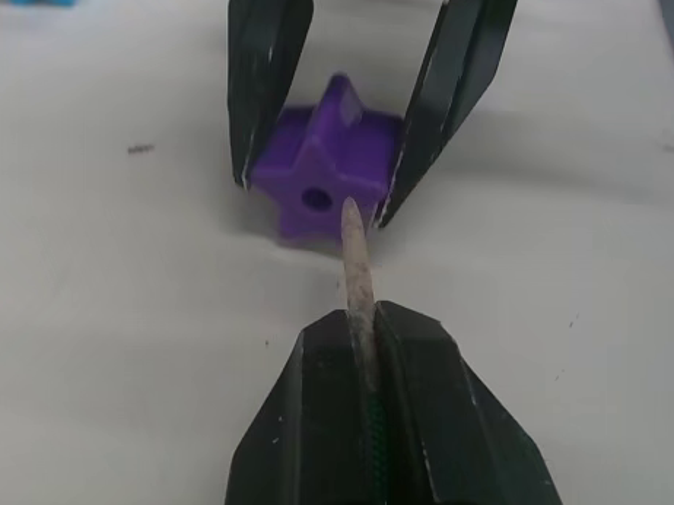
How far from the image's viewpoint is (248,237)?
0.152 metres

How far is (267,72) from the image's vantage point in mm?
132

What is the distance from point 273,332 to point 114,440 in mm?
42

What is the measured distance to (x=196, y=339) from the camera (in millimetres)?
134

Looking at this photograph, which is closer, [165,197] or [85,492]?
[85,492]

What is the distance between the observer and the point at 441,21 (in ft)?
0.424

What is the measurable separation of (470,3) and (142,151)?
96mm

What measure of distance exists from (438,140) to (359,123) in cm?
2.5

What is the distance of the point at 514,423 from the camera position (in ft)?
0.226

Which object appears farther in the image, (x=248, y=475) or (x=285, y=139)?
(x=285, y=139)

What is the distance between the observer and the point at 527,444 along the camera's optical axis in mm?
67

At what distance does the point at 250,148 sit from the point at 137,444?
71 millimetres

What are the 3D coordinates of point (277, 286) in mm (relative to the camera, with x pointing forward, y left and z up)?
(144, 15, -9)

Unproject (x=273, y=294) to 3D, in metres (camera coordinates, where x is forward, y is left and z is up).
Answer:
(0.143, 0.016, -0.010)

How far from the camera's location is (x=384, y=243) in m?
0.153

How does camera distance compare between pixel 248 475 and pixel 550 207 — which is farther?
pixel 550 207

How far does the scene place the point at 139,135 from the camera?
169 millimetres

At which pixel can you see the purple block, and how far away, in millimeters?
(324,175), 134 millimeters
